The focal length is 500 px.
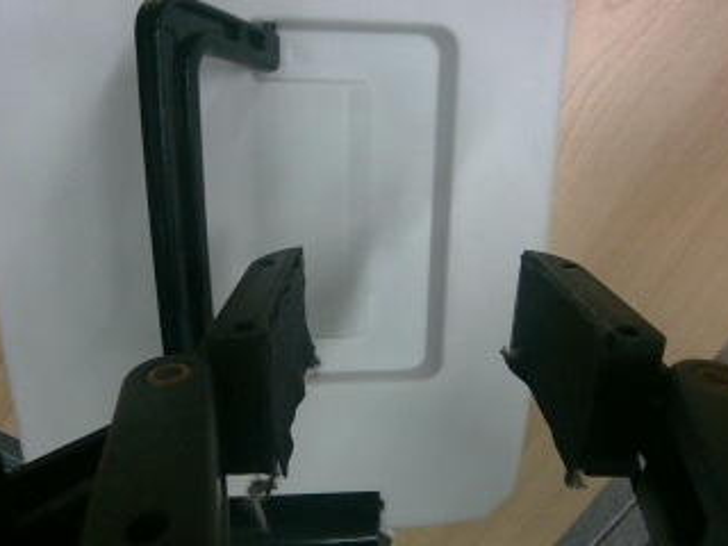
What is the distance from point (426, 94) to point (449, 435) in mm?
116

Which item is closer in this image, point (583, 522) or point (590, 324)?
point (590, 324)

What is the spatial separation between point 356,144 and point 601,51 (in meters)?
0.096

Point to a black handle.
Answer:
[174,171]

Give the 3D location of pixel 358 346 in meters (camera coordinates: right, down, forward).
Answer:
(-0.002, 0.025, 0.167)

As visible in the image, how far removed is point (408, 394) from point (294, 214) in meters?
0.073

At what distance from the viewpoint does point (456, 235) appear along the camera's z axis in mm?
158

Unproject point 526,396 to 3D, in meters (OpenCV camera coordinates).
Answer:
(0.058, 0.044, 0.176)

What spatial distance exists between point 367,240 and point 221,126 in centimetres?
5.5

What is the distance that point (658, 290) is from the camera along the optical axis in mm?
196

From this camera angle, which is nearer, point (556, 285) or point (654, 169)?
point (556, 285)

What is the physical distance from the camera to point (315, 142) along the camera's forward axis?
14.9 centimetres

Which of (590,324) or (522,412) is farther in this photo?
(522,412)

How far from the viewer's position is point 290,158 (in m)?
0.149

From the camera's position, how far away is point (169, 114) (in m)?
0.103

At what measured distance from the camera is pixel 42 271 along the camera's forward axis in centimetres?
15.0

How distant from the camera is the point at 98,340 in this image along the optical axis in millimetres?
157

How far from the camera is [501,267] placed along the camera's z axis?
0.162 m
